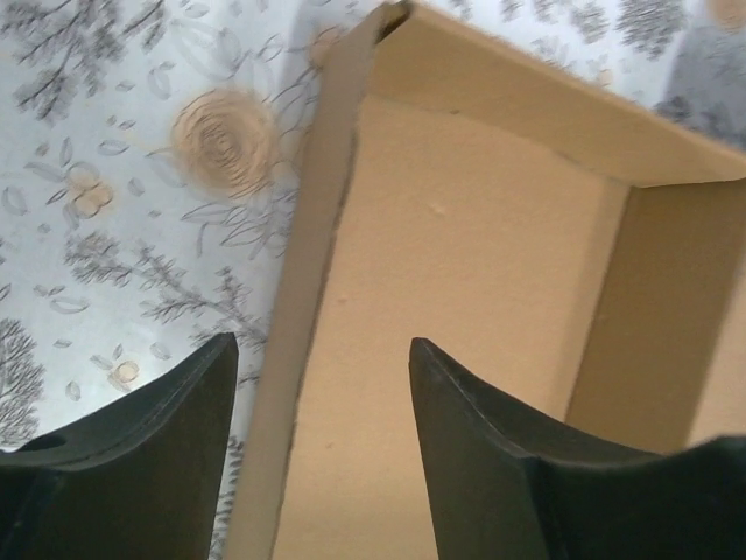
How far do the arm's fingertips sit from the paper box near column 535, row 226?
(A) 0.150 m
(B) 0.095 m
A
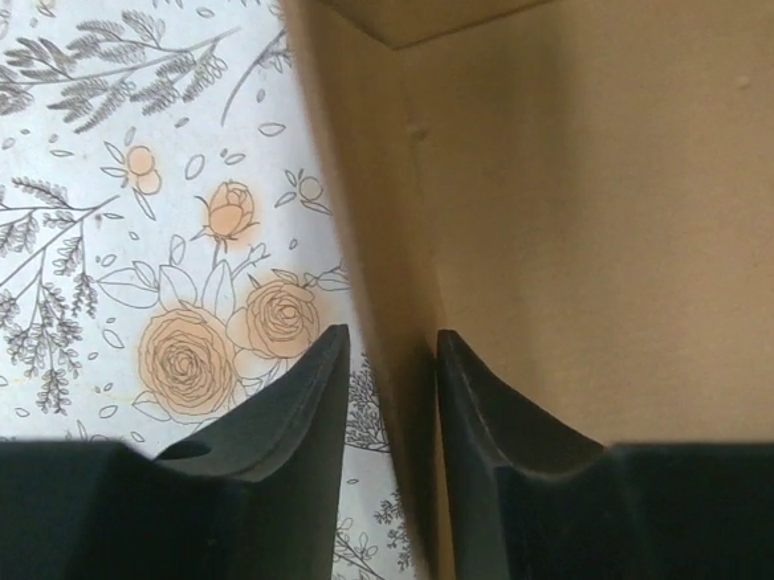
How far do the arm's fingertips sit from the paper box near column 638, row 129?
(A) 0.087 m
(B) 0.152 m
A
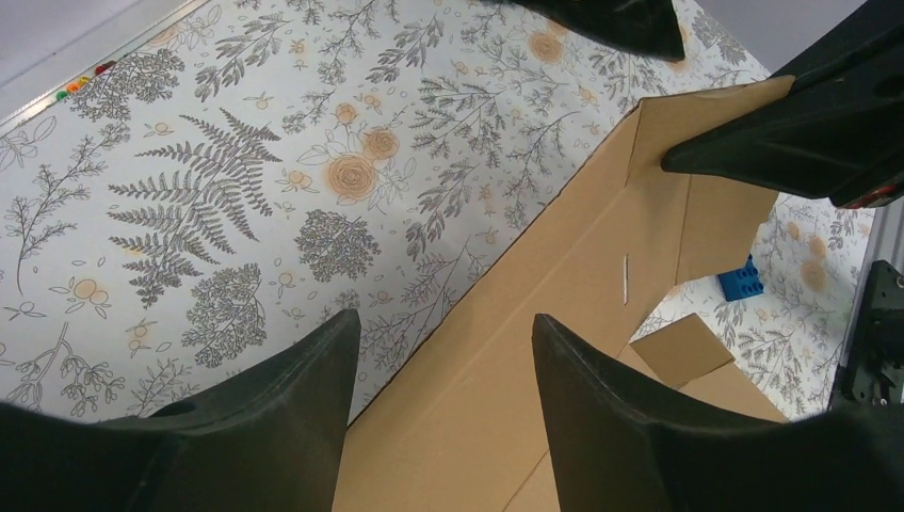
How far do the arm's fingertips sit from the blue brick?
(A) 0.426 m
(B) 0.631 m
A
